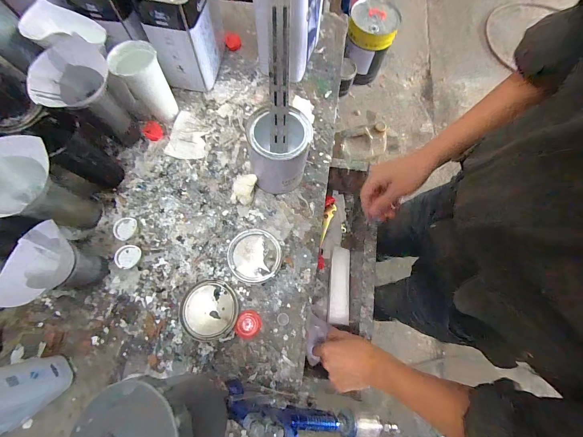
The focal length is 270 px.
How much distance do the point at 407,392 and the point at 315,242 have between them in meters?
0.265

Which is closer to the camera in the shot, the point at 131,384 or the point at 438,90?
the point at 131,384

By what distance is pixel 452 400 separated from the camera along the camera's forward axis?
325 mm

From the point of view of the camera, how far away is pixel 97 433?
205mm

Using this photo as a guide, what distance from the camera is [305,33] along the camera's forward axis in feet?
1.765

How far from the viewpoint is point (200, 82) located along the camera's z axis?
1.963ft

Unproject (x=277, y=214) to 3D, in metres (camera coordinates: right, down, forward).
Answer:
(-0.027, -0.007, 0.513)

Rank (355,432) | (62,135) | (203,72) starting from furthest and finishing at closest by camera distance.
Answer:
(203,72), (62,135), (355,432)

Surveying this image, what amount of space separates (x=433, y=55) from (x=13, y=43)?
6.919ft

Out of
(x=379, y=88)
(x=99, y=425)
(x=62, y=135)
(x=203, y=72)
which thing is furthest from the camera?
(x=379, y=88)

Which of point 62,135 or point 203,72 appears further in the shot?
point 203,72

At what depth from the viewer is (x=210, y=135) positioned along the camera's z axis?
0.572 metres

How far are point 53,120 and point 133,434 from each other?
50.3 cm

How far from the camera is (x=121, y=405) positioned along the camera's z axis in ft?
0.688

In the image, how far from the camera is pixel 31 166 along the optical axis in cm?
39.5

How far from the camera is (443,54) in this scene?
1784 millimetres

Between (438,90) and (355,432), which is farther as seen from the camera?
(438,90)

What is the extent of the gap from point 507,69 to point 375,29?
0.970 meters

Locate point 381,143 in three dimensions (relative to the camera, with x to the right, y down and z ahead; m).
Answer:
(0.409, -0.341, 1.206)

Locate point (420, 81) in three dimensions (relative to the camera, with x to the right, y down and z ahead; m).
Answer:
(0.839, -0.888, 1.723)

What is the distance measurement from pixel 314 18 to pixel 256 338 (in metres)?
0.637

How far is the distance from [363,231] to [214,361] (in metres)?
0.474

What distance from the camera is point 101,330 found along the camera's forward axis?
452 mm
